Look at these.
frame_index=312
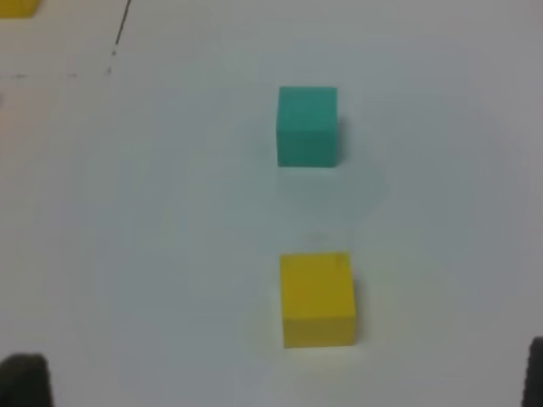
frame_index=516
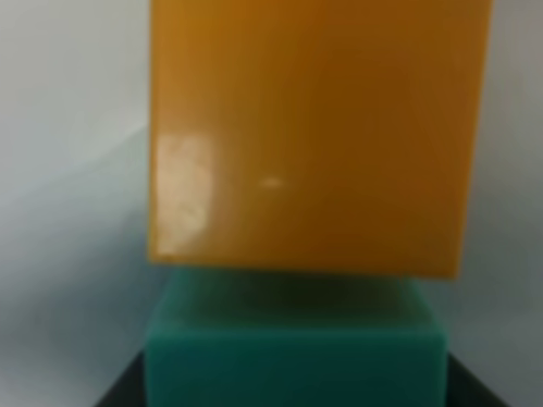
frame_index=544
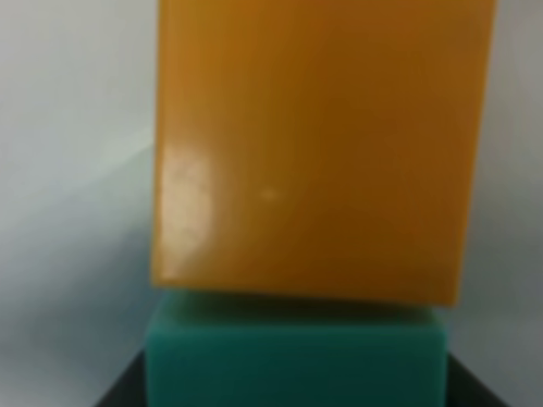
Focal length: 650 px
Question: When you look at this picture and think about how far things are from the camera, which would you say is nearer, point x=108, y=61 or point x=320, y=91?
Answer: Point x=320, y=91 is the nearer one.

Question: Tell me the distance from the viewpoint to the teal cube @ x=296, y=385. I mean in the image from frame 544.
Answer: Estimated at 9.3 centimeters.

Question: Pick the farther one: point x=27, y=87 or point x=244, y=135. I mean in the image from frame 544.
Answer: Point x=27, y=87, it's more distant.

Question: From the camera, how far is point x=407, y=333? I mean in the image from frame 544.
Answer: It's 9.1 centimeters away.

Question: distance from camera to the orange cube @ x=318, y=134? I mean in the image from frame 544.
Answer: Approximately 8.4 centimeters.

